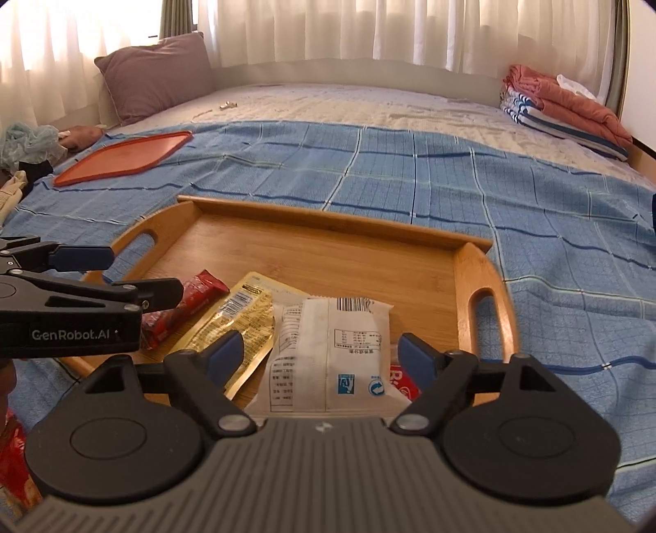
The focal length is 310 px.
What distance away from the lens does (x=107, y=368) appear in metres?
0.071

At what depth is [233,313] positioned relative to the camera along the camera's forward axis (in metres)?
0.230

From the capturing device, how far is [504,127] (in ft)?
2.733

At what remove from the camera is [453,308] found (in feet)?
0.795

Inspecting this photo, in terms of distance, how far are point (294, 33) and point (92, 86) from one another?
99.6 centimetres

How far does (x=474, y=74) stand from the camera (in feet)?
3.652

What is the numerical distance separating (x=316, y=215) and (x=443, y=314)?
0.165 metres

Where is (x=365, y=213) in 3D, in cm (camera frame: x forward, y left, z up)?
(37.0, -4.9, 5.9)

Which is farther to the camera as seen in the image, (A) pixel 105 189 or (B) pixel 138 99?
(B) pixel 138 99

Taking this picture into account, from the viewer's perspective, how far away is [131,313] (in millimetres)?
108

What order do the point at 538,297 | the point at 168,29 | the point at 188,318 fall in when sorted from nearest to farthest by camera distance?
the point at 188,318 → the point at 538,297 → the point at 168,29

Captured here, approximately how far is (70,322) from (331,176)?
0.416m

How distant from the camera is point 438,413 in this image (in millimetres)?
60

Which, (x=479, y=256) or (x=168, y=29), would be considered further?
(x=168, y=29)

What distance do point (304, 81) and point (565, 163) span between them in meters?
1.258

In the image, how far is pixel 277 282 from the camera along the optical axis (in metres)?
0.262

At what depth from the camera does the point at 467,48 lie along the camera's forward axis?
40.11 inches

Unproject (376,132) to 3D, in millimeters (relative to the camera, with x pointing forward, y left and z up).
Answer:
(583, -106, 266)

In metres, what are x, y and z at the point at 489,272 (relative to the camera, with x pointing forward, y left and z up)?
(0.238, -0.142, -0.009)

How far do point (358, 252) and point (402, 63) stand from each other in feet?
4.327

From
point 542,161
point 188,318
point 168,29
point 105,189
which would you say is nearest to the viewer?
point 188,318

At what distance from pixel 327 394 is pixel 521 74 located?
1.487 metres

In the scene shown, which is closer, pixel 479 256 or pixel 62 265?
pixel 62 265
